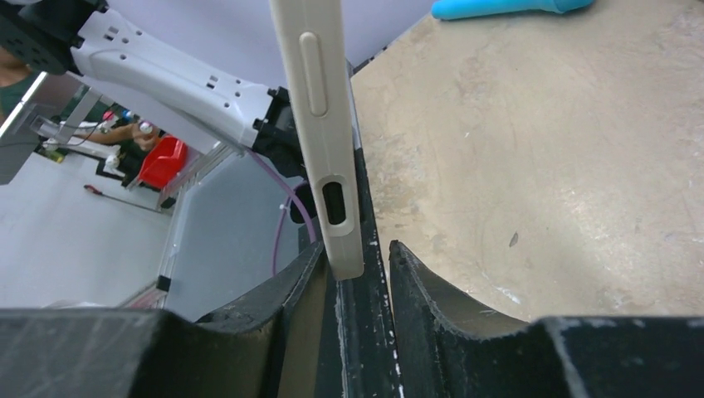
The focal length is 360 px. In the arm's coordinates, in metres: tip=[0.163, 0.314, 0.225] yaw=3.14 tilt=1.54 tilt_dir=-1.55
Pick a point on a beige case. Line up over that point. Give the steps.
Beige case: at (306, 18)
Going straight down, the gripper lands at: (524, 378)
Offset right in the image ≈ 0.060 m, after correcting for the viewing angle (in raw pixels, the point is left of the landing spot)
Offset up in the image ≈ -0.018 m, after correcting for the viewing angle (in raw pixels, the point is above the landing spot)
Image right, in the arm's axes = (cos(yaw), sin(yaw)) = (cos(3.14), sin(3.14)) = (-1.000, 0.002)
Image up, in the arm's axes = (-sin(yaw), cos(yaw)) = (-0.002, -1.000)
Move = offset right × image right + offset up × image up = 0.060 × (-1.000, 0.002) + (-0.018) × (-0.002, -1.000) = (-0.060, 0.018) m
New position = tip + move = (0.163, 0.314) + (-0.060, 0.018) = (0.103, 0.332) m
Distance to move = √((-0.060)² + 0.018²) = 0.063 m
Already lined up (within 0.02 m)? 0.063 ≥ 0.02, so no
